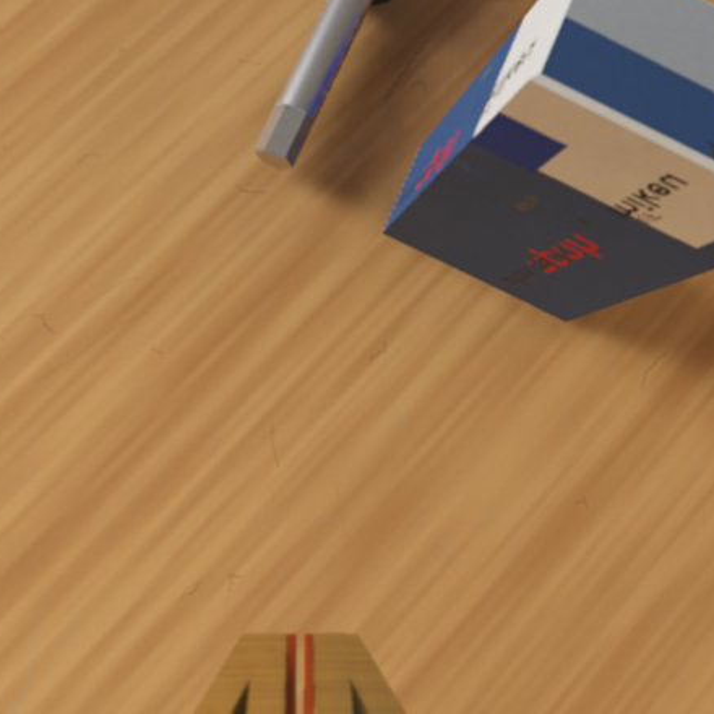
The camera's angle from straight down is 14°.
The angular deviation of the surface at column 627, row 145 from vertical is 0°.
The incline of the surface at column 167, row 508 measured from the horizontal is 0°.
